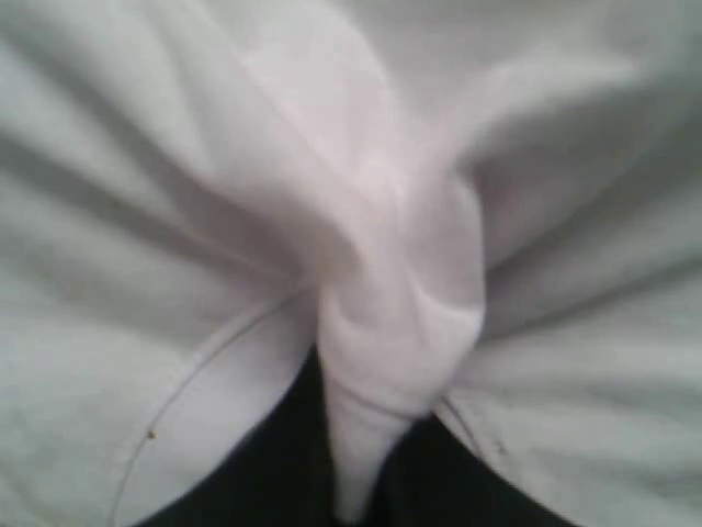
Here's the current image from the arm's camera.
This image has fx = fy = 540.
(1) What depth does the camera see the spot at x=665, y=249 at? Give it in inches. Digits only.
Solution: 4.0
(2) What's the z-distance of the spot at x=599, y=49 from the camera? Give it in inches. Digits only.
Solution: 3.6
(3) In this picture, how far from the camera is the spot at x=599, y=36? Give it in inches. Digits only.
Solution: 3.6
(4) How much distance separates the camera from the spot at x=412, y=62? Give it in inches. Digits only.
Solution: 3.8
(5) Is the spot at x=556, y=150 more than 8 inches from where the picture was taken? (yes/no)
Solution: no
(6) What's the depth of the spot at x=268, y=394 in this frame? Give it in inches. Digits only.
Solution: 4.5
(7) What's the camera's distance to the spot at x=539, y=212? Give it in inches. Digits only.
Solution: 4.0
